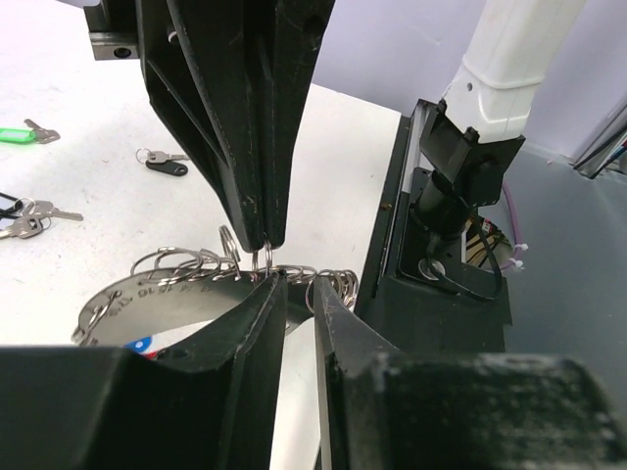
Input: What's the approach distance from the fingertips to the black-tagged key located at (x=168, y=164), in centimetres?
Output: 26.5 cm more.
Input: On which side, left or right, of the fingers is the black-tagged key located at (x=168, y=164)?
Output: Left.
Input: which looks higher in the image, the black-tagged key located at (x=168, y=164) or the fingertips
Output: In the image, the black-tagged key located at (x=168, y=164) appears higher than the fingertips.
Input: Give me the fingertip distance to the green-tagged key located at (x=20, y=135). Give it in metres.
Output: I estimate 0.445 m.
